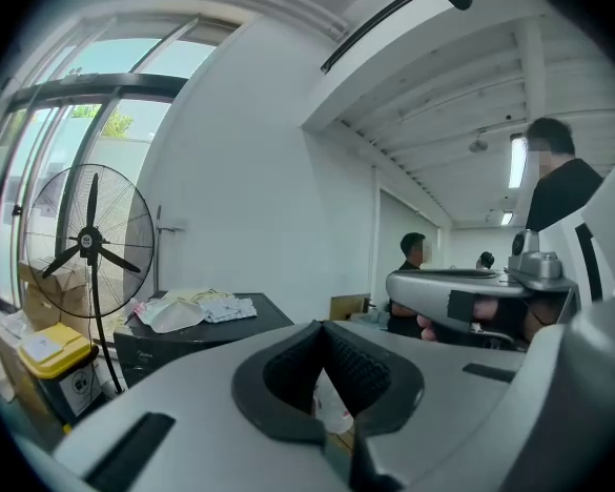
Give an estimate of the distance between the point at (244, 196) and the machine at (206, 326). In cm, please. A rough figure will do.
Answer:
92 centimeters.
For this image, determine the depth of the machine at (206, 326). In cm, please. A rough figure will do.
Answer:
43 centimeters.
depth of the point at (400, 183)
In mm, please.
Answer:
2219 millimeters.
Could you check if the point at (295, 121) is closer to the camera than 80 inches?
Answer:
Yes.
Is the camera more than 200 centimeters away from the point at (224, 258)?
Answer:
No.
